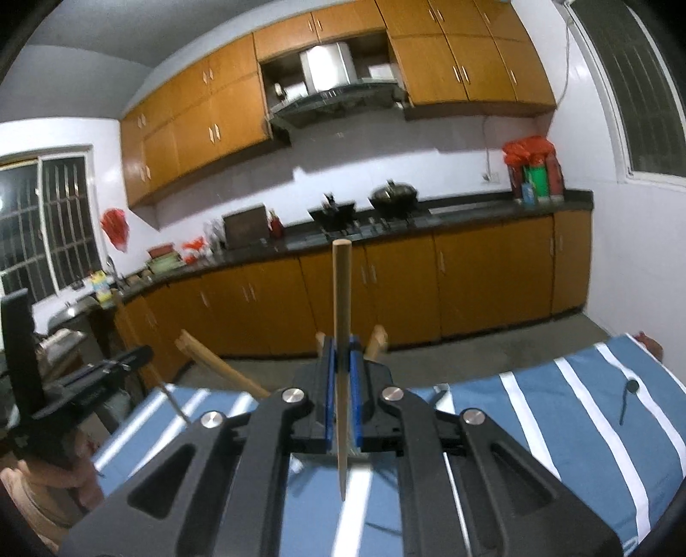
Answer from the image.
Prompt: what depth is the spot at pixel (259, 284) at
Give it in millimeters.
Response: The camera is 1579 mm from the spot at pixel (259, 284).

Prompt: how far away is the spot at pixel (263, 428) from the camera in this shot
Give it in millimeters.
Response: Approximately 63 mm.

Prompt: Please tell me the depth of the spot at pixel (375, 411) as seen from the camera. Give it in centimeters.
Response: Somewhere near 7.5 cm.

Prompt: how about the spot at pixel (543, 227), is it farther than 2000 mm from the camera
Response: no

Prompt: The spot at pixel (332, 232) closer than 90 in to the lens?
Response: yes

